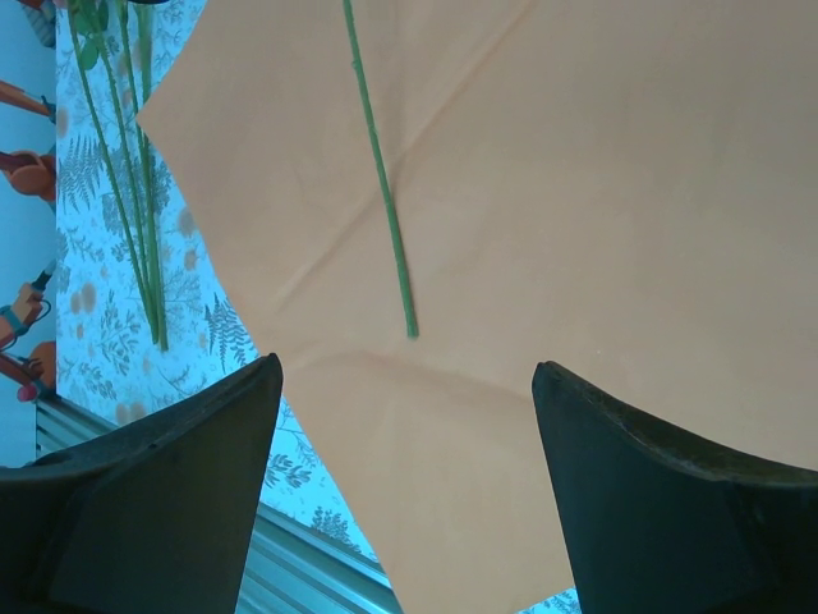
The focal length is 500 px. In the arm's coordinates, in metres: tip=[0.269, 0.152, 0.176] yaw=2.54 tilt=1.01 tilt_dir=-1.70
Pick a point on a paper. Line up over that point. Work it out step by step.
Paper: at (601, 160)
Going straight down, the gripper lands at: (581, 336)
Gap right in the picture ~ 0.012 m
Gap up in the picture ~ 0.096 m
Picture right, in the arm's axes = (cos(yaw), sin(yaw)) = (cos(2.54), sin(2.54)) = (-0.824, 0.566)
Picture up, in the arm's axes = (-sin(yaw), cos(yaw)) = (-0.566, -0.824)
Move = gap right * picture right + gap up * picture up = 0.012 * (-0.824, 0.566) + 0.096 * (-0.566, -0.824) = (-0.064, -0.072) m
Target = tip + move = (0.269, 0.152) + (-0.064, -0.072) = (0.205, 0.080) m
Length of the move = sqrt((-0.064)**2 + (-0.072)**2) = 0.096 m
Lined up to begin with (within 0.02 m)? 0.096 >= 0.02, so no
